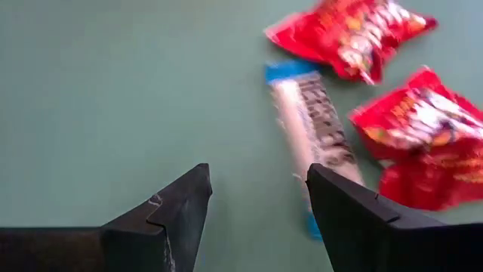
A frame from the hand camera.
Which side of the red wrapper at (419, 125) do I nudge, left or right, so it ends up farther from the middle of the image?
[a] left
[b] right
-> a
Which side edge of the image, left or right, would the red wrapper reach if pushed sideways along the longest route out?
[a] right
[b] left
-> b
